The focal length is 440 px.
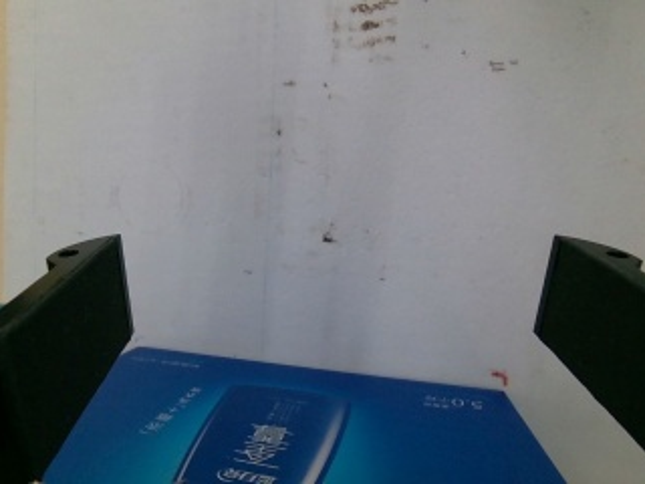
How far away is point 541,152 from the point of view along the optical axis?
0.265 m

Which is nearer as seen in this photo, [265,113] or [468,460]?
[468,460]

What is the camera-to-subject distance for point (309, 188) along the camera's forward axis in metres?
0.282

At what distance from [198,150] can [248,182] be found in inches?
1.64

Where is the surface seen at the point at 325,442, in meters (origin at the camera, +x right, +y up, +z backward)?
(0.001, -0.088, -0.191)

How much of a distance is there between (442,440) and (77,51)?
0.335 m

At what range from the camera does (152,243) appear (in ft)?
0.976

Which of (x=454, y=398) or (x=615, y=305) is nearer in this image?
(x=615, y=305)

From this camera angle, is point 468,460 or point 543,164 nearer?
point 468,460

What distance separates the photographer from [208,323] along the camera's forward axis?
0.969 feet

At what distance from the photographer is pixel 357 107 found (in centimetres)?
27.6

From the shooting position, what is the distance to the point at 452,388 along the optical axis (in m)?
0.270

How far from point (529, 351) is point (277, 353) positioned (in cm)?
15.6

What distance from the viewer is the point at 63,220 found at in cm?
30.6

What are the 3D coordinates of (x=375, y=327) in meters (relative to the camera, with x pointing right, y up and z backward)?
(0.033, -0.055, -0.282)

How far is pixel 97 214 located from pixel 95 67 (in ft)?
0.340

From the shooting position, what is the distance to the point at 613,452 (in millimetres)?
269
